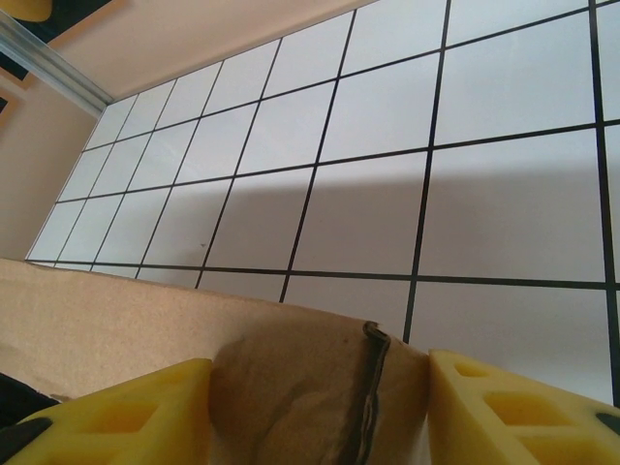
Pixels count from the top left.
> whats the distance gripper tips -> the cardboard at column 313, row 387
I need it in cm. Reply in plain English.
Approximately 1.6 cm.
